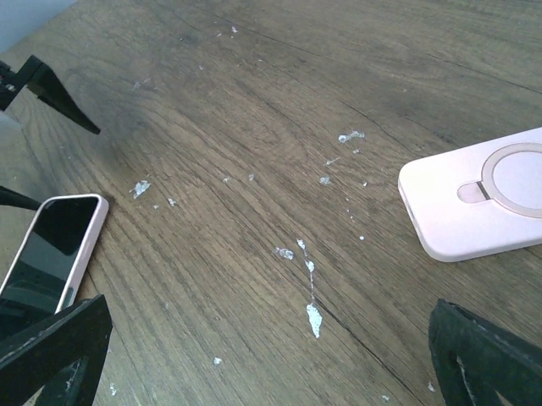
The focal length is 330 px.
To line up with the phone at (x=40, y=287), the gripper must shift left.
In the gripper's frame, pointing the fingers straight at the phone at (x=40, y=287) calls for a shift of 195 mm to the left and 108 mm down.
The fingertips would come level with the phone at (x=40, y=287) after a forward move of 143 mm.
